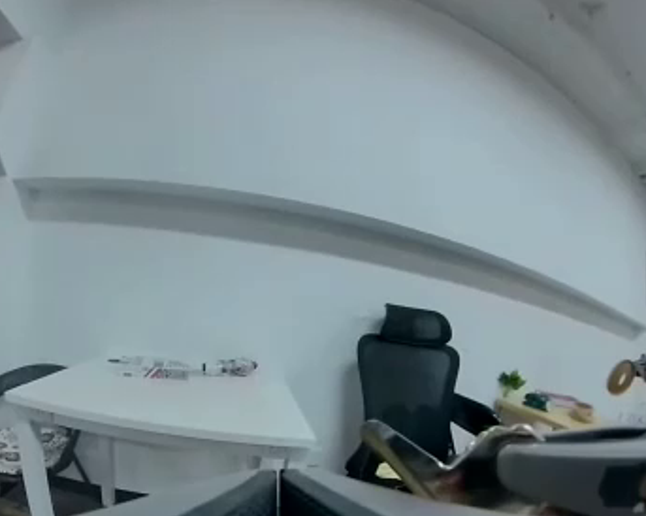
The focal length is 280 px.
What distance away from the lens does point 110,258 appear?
3.453ft

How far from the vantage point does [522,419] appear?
1284 mm

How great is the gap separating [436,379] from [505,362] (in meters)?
0.68

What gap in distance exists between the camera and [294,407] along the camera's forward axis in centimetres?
77.8

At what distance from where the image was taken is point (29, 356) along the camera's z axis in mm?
852

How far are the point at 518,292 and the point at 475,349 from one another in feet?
1.56

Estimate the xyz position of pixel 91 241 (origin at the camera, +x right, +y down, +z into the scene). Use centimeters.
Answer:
(-102.1, -12.3, 104.1)

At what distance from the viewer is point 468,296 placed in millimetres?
1496

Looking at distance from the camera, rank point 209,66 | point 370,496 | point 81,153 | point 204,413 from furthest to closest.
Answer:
point 209,66
point 81,153
point 204,413
point 370,496

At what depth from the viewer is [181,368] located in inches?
35.01

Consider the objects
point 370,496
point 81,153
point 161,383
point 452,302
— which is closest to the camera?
point 370,496

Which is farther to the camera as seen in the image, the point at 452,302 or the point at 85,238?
the point at 452,302

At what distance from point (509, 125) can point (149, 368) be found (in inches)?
87.60

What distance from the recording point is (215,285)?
1158 millimetres

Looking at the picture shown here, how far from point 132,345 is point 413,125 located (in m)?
1.65

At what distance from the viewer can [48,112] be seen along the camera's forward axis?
0.93m

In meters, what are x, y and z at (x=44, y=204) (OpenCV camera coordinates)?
(-1.299, -0.341, 1.002)

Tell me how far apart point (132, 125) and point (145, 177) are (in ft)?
0.88

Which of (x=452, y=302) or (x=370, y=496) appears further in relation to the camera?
(x=452, y=302)

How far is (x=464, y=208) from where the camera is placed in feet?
4.51

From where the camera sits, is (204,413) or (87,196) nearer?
(204,413)

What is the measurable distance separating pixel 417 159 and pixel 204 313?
1188 mm

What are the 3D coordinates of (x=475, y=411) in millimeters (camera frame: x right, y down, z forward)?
(790, 716, 1228)
